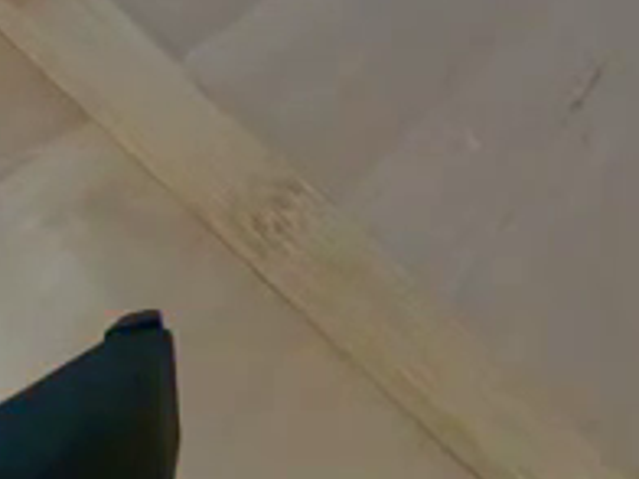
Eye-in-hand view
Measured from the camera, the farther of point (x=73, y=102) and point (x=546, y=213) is point (x=546, y=213).
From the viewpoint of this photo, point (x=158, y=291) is 8 in away.
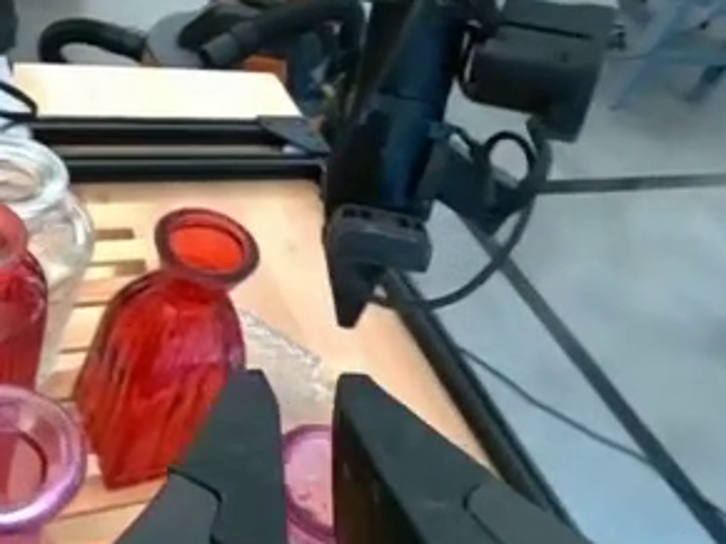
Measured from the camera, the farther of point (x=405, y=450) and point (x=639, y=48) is point (x=639, y=48).
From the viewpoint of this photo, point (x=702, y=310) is 100 in away.
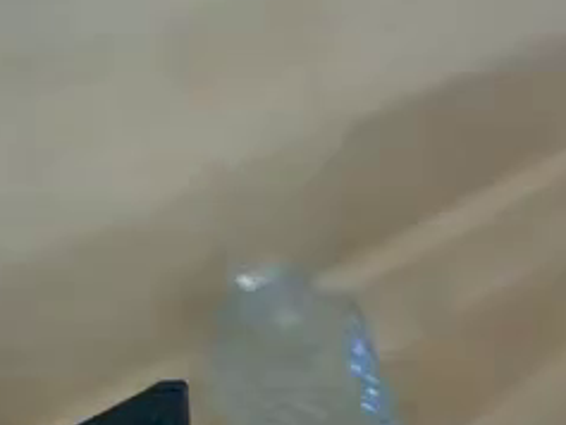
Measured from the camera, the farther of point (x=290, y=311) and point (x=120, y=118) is point (x=290, y=311).
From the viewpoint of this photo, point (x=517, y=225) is 13 in away.
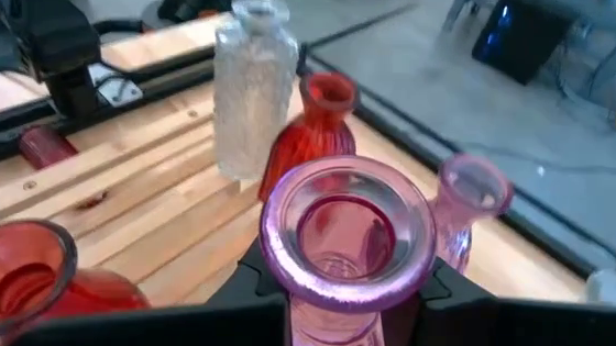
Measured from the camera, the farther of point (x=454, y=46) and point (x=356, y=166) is point (x=454, y=46).
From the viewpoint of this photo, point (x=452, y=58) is 104 in away.
